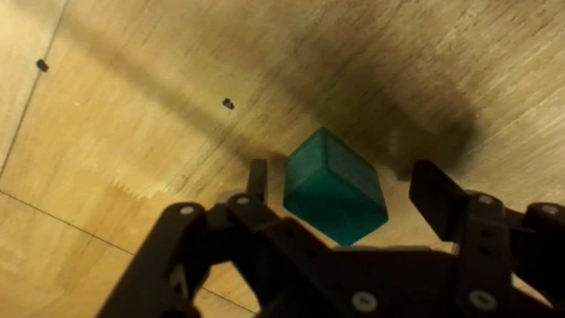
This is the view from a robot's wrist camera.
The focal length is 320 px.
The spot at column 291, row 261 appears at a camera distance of 8 centimeters.
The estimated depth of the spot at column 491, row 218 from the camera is 11 centimeters.
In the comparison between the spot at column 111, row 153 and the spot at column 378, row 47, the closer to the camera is the spot at column 378, row 47.
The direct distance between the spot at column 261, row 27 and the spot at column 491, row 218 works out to 11 centimeters.
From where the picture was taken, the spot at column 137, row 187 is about 19 centimeters away.
